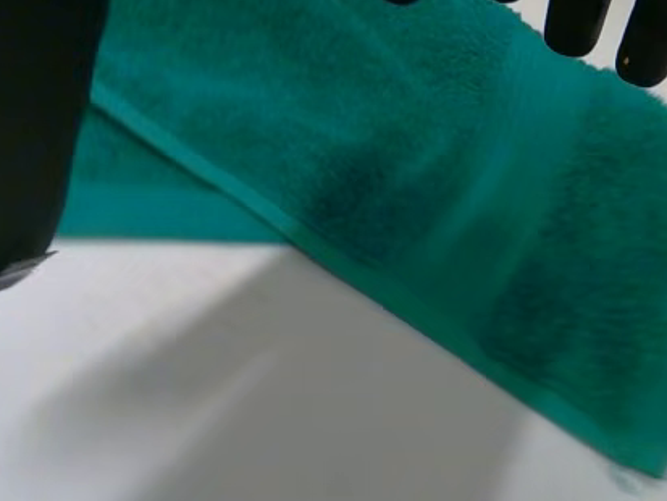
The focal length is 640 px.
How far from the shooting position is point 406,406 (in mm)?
176

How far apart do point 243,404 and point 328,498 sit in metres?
0.031

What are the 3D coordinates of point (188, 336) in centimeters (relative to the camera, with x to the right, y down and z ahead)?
(-3.8, 2.3, 17.3)

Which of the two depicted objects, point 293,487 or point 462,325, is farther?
point 462,325

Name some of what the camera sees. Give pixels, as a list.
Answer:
- towel [512, 199]

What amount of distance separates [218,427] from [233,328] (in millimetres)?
29

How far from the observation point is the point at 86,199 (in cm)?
19.1

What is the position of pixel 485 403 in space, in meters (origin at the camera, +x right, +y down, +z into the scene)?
(0.044, 0.044, 0.184)

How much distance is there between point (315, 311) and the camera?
0.623ft

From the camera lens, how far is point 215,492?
150 millimetres

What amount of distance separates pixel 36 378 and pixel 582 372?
15.7cm

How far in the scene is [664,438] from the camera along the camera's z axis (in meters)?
0.192

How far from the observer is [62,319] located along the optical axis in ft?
0.550

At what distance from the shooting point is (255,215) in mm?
205

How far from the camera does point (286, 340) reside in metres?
0.181

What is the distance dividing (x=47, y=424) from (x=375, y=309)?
0.304ft

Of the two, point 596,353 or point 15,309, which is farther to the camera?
point 596,353
